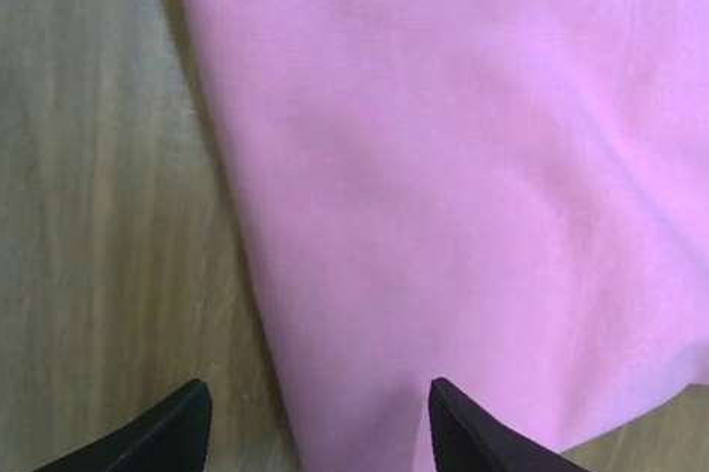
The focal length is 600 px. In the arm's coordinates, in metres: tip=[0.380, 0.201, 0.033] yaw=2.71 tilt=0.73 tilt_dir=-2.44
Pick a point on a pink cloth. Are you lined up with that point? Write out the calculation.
Pink cloth: at (524, 168)
Spot straight below the gripper: (306, 380)
Offset right in the image: about 0.065 m
Offset up in the image: about 0.054 m
Image right, in the arm's axes = (cos(yaw), sin(yaw)) = (cos(2.71), sin(2.71)) = (-0.908, 0.418)
Image up, in the arm's axes = (-sin(yaw), cos(yaw)) = (-0.418, -0.908)
Move = offset right * image right + offset up * image up = 0.065 * (-0.908, 0.418) + 0.054 * (-0.418, -0.908) = (-0.082, -0.022) m
Goal = tip + move = (0.380, 0.201) + (-0.082, -0.022) = (0.298, 0.179) m
Distance to move = sqrt((-0.082)^2 + (-0.022)^2) = 0.085 m
Lined up (within 0.02 m)? 0.085 >= 0.02, so no
